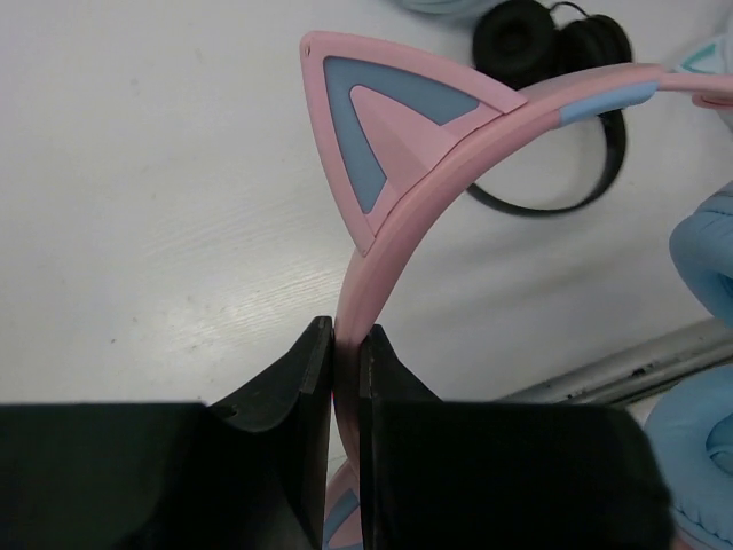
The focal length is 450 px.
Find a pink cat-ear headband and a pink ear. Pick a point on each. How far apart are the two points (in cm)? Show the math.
Pink cat-ear headband: at (410, 125), depth ≈ 10.4 cm
Pink ear: at (391, 105), depth ≈ 10.4 cm
Gap across the image ≈ 0.6 cm
Depth gap = 10.4 - 10.4 = 0.0 cm
Straight-line distance = sqrt(gap across the image^2 + depth gap^2) = sqrt(0.6^2 + 0.0^2) = 0.6 cm
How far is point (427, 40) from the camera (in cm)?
40.4
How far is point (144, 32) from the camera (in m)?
0.40
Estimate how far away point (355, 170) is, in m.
0.11
